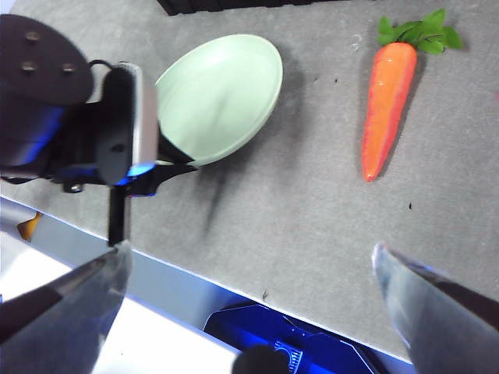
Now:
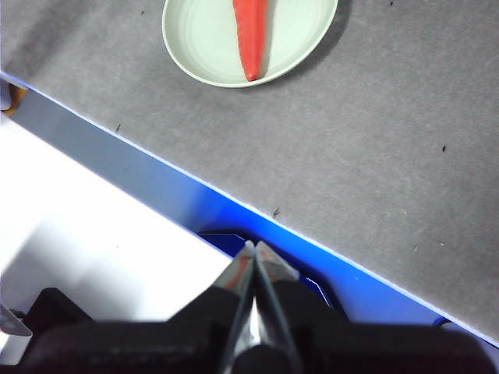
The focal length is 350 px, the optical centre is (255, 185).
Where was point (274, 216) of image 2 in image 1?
[264, 298]
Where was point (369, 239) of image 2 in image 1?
[357, 310]
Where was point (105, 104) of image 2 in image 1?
[100, 214]
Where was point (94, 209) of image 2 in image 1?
hidden
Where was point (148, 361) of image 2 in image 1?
on the gripper
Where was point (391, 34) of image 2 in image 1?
[340, 108]
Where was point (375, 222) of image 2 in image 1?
[360, 291]
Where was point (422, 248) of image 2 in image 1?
hidden
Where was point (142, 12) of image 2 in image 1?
hidden
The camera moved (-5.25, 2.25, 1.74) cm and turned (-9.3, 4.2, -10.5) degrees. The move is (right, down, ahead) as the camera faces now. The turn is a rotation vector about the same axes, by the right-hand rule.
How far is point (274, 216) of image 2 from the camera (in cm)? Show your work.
Same point in image 1: (264, 298)
Lens distortion: small
With the camera's turn undone = (264, 298) rotated by (9.3, -4.2, 10.5) degrees = (224, 236)
Disparity in x = 224 - 274 = -50 px
Pixels from centre = 224 - 255 = -31 px
Depth = (focal length * move right - pixels from centre * move ahead) / disparity = (350 * (-5.25) - (-31) * 1.74) / (-50) = (-1837.5 - (-53.94)) / (-50) = -1783.56 / (-50) = 35.7 cm
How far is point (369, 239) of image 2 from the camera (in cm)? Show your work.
Same point in image 1: (357, 310)
Lens distortion: small
With the camera's turn undone = (357, 310) rotated by (9.3, -4.2, 10.5) degrees = (308, 261)
Disparity in x = 308 - 369 = -61 px
Pixels from centre = 308 - 255 = 53 px
Depth = (focal length * move right - pixels from centre * move ahead) / disparity = (350 * (-5.25) - 53 * 1.74) / (-61) = (-1837.5 - 92.22) / (-61) = -1929.72 / (-61) = 31.6 cm
